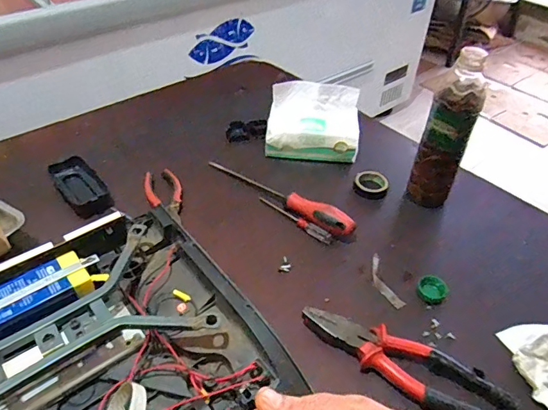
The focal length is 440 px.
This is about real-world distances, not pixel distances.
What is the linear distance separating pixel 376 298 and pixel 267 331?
0.17 metres

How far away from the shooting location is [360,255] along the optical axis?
0.55 m

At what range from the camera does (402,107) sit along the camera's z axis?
7.232ft

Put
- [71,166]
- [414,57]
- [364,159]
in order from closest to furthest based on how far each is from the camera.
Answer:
[71,166] < [364,159] < [414,57]

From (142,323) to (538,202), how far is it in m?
2.24

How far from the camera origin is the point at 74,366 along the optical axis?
1.335ft

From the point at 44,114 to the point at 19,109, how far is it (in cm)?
7.2

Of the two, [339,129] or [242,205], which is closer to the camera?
[242,205]

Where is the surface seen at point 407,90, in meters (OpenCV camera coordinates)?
(0.658, -0.567, 2.168)

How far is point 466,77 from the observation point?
1.743 ft

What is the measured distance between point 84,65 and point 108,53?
8.4 centimetres

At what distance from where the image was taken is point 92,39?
4.594ft

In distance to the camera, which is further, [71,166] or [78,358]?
[71,166]

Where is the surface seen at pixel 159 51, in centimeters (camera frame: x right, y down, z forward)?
(-36.4, -48.8, 139.8)

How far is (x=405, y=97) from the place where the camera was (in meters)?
2.20

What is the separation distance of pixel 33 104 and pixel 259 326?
1.29 metres

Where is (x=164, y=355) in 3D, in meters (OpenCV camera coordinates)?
(-0.104, 0.143, 0.418)

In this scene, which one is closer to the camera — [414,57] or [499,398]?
[499,398]

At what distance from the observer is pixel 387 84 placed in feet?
6.72

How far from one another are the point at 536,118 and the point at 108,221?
7.932 feet

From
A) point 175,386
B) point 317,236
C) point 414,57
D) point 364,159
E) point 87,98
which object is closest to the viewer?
point 175,386

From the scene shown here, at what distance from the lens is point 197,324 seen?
404mm

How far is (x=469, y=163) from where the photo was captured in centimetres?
242.7
